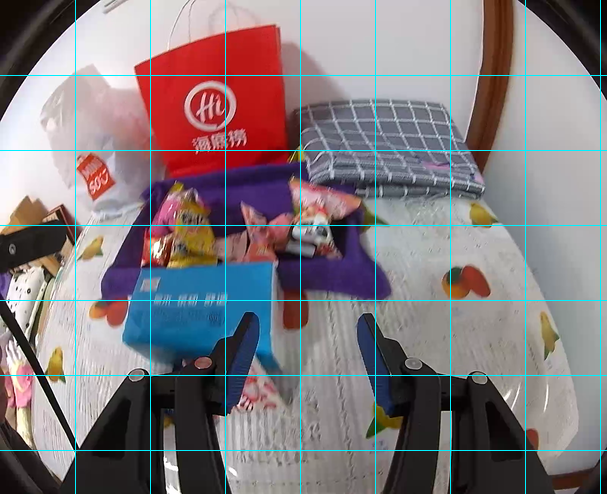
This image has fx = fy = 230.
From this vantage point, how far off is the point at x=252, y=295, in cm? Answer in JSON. {"result_cm": 18.7}
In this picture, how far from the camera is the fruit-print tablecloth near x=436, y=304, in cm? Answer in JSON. {"result_cm": 23.4}
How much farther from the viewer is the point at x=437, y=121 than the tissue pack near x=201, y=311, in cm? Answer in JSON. {"result_cm": 19.9}
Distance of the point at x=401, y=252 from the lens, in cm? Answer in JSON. {"result_cm": 28.4}
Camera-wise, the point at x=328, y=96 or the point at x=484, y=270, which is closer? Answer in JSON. {"result": "point at x=484, y=270"}
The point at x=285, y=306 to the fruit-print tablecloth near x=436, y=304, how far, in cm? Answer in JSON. {"result_cm": 17.1}
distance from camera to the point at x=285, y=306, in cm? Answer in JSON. {"result_cm": 24.4}
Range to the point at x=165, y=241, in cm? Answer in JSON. {"result_cm": 25.8}
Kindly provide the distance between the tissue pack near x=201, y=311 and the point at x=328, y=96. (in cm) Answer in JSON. {"result_cm": 44.2}
